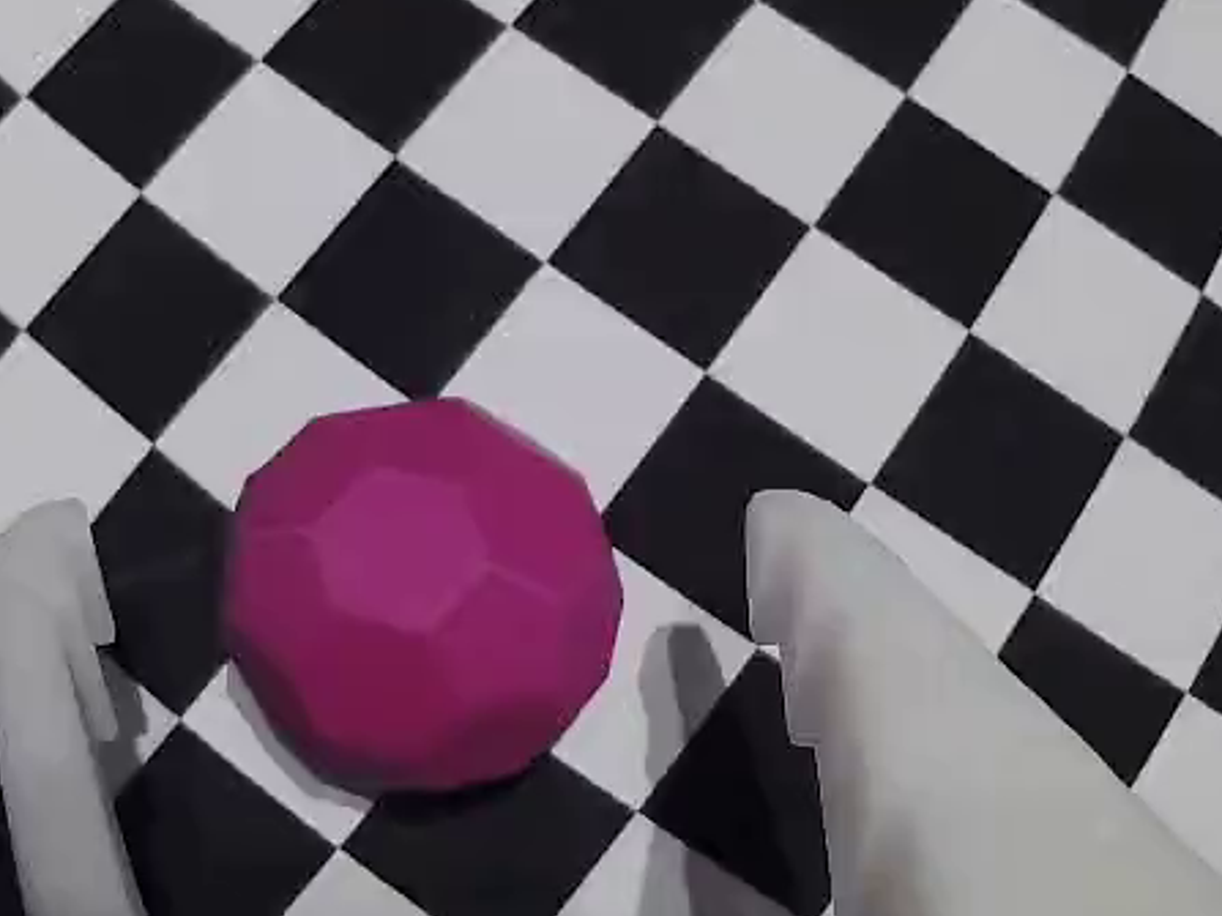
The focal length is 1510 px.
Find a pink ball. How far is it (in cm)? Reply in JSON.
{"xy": [430, 597], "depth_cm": 10.9}
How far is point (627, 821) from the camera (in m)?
0.133
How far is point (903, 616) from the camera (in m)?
0.097
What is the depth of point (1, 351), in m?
0.147
